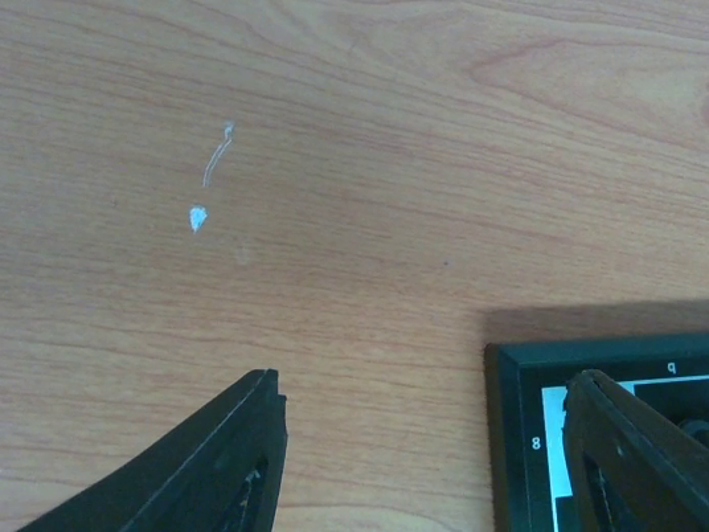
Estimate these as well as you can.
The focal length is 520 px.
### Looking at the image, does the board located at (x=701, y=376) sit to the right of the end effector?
yes

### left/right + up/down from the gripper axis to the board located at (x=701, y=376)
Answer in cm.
right: 10 centimeters, down: 5 centimeters

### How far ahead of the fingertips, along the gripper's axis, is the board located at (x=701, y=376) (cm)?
7 centimeters

